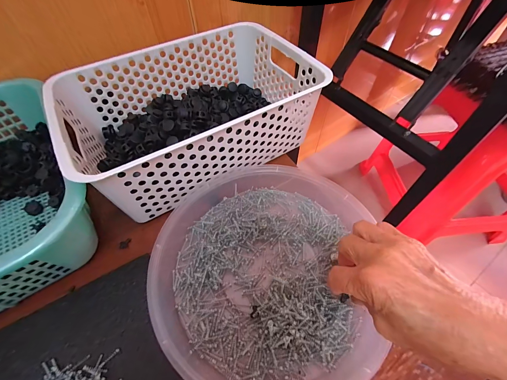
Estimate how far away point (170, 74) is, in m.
0.295
